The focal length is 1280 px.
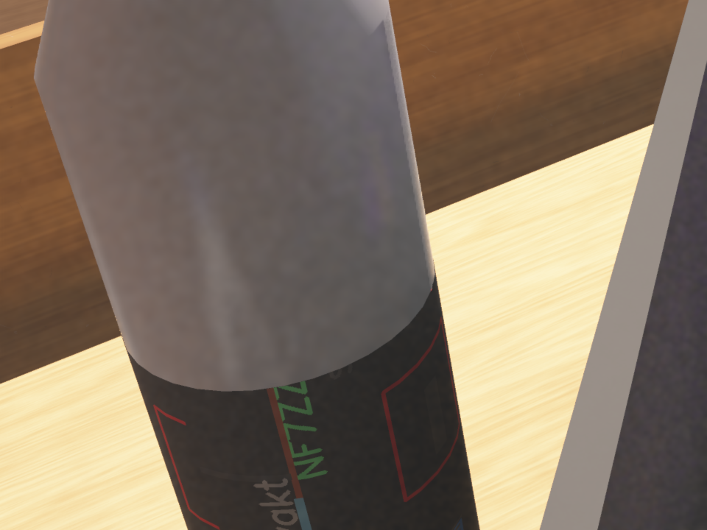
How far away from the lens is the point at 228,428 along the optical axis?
0.33 meters

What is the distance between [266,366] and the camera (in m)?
0.31

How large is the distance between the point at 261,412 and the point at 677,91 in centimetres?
15.9

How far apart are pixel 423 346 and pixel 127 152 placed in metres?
0.10

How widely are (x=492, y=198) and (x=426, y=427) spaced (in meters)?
0.35

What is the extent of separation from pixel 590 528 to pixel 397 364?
0.325 feet

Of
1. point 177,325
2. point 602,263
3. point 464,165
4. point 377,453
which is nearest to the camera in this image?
point 177,325

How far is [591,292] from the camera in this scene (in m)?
0.59

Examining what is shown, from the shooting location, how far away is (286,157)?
0.935ft

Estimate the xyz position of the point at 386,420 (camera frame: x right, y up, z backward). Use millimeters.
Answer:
(9, -41, -332)

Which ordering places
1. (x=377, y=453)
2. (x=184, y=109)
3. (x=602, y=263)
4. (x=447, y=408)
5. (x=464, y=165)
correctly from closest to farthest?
(x=184, y=109)
(x=377, y=453)
(x=447, y=408)
(x=602, y=263)
(x=464, y=165)

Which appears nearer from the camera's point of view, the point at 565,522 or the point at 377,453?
the point at 565,522

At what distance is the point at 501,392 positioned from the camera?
544 millimetres

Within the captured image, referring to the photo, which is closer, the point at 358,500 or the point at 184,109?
the point at 184,109

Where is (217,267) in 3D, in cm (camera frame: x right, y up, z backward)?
(-3.2, -0.1, -29.7)

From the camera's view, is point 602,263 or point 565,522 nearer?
point 565,522

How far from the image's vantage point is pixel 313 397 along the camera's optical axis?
12.55 inches

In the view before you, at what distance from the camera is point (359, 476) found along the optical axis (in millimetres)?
336

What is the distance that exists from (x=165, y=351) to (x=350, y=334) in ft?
0.15

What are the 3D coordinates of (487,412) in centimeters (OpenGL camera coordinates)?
(5.6, -6.2, -53.5)

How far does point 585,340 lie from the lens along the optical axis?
0.56 m

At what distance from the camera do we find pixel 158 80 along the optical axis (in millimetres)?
275

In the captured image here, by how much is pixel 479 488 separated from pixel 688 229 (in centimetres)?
17.5
